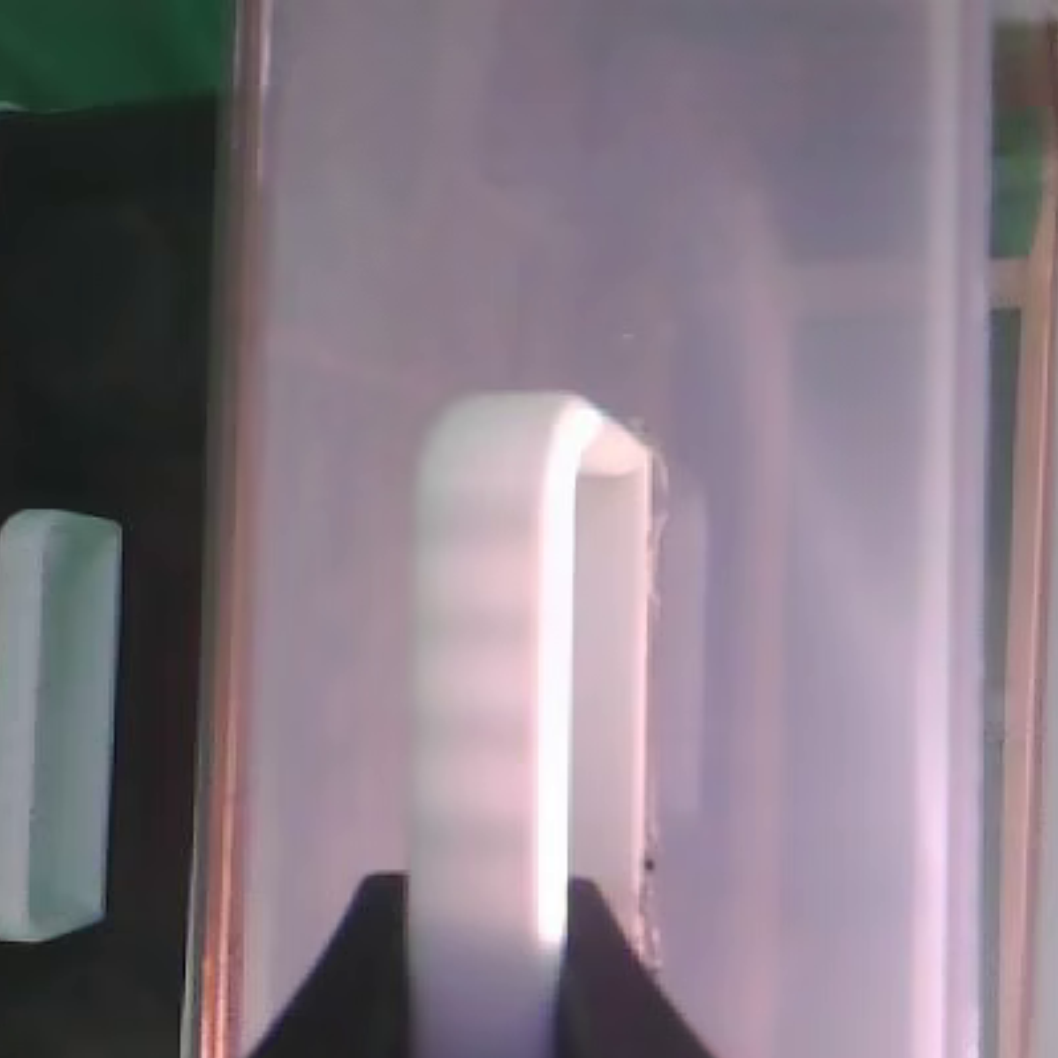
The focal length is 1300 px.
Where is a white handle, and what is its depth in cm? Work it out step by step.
Position in the image: (59, 558)
Opposite edges: (39, 939), (61, 512)
Apparent size = sqrt((61 - 39)^2 + (939 - 512)^2) = 428 px
Real size: about 11.1 cm
Distance from the camera = focal length * real size / apparent size = 1300 * 11.1 / 428 = 33.7 cm
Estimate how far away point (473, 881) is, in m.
0.097
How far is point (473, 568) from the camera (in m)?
0.100
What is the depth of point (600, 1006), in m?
0.092
